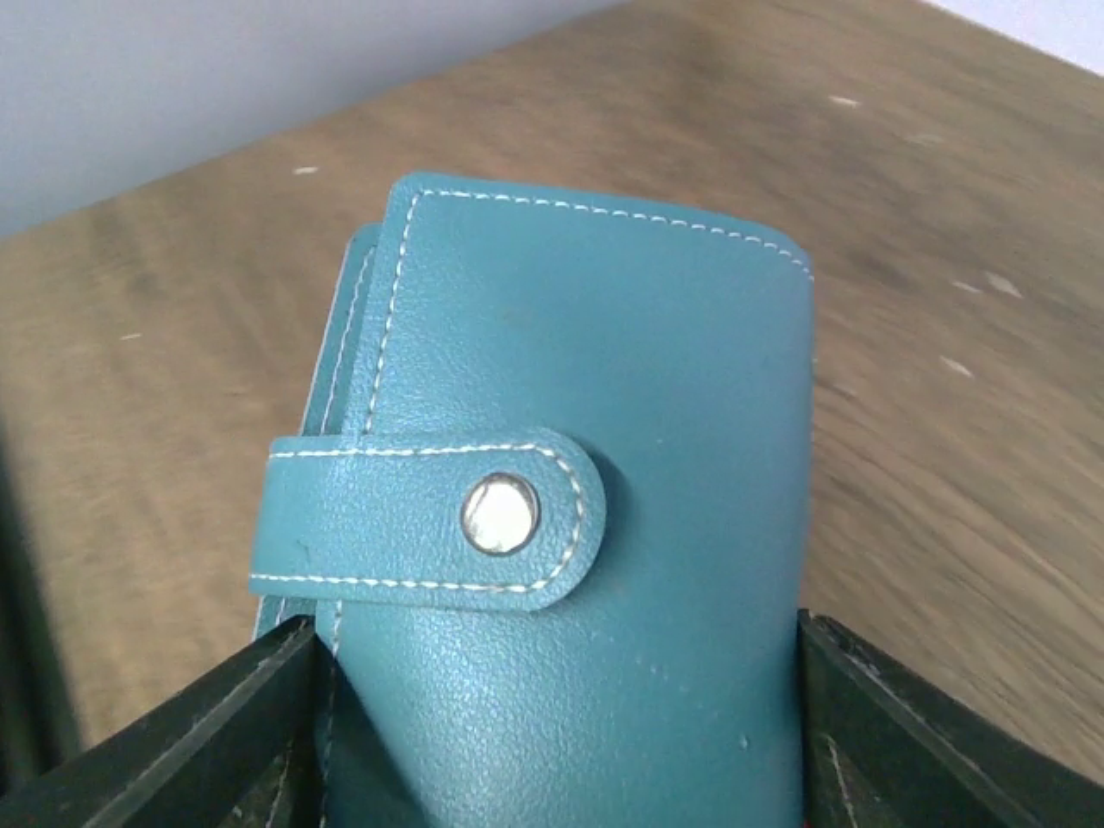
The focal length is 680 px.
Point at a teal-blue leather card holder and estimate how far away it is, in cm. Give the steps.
Location: (604, 352)
Opposite edges: (263, 497), (808, 510)
Span in the image = √((808 - 263)² + (510 - 497)²) = 545 px
Actual span ≈ 7.5 cm
Distance = focal length × actual span / span in the image = 680 × 7.5 / 545 = 9.4 cm
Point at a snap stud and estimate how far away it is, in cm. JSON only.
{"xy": [501, 516], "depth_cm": 8.0}
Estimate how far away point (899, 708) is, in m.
0.067
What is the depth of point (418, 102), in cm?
47.9
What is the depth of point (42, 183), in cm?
45.3
